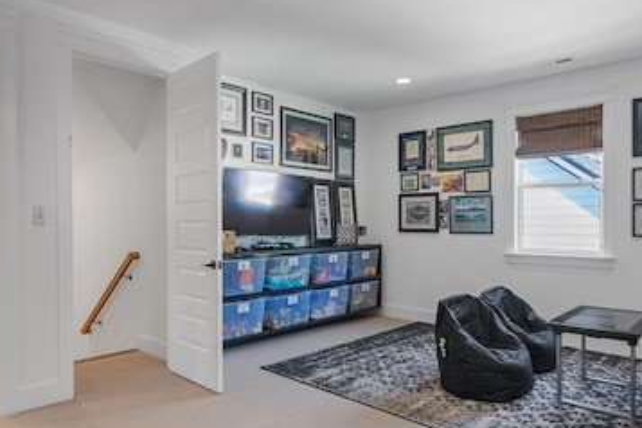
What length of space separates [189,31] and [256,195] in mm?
1766

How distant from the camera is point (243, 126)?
5.06 metres

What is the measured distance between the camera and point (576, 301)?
445cm

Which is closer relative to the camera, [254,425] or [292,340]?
[254,425]

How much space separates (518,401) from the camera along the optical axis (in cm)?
309

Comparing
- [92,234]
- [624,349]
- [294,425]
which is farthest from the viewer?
[92,234]

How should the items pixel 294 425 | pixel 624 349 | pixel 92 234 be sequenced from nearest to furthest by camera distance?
1. pixel 294 425
2. pixel 624 349
3. pixel 92 234

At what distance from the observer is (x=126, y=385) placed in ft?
12.1

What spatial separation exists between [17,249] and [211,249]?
3.87ft

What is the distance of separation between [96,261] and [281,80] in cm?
255

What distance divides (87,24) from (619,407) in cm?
438

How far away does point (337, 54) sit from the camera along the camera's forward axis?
13.8ft

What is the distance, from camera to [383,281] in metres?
6.08

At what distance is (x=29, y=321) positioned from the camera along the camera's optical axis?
10.8 ft

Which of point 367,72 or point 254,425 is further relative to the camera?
point 367,72

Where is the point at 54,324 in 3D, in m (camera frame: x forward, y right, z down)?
(3.40, -1.76, 0.74)

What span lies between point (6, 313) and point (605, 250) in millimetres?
4692

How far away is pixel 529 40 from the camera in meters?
3.78

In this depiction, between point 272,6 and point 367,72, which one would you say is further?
point 367,72

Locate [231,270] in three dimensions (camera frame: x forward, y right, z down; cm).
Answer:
(446, -79, 52)

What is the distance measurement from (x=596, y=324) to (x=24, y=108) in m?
3.92

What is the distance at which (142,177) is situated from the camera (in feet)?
15.0

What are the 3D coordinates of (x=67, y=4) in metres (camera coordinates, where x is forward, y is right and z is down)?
(3.41, -1.65, -1.37)
